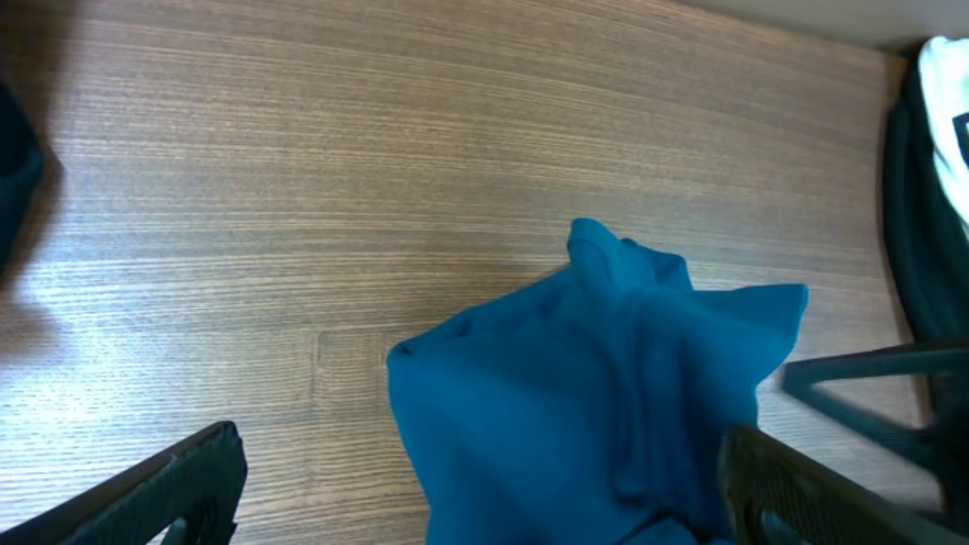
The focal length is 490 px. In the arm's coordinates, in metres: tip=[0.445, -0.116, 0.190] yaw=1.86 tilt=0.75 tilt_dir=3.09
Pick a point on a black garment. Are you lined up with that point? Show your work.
Black garment: at (21, 158)
Going straight down, the gripper lands at: (378, 410)
Offset right in the image ≈ -0.183 m
Offset up in the image ≈ 0.120 m
Image right, in the arm's axes = (cos(yaw), sin(yaw)) = (cos(1.86), sin(1.86)) = (-0.285, 0.958)
Image up, in the arm's axes = (-sin(yaw), cos(yaw)) = (-0.958, -0.285)
Move = offset right × image right + offset up × image up = -0.183 × (-0.285, 0.958) + 0.120 × (-0.958, -0.285) = (-0.063, -0.210) m
Goal = tip + move = (0.445, -0.116) + (-0.063, -0.210) = (0.382, -0.326) m
Length of the move = √((-0.063)² + (-0.210)²) = 0.219 m
Lined up (within 0.02 m)? 0.219 ≥ 0.02, so no
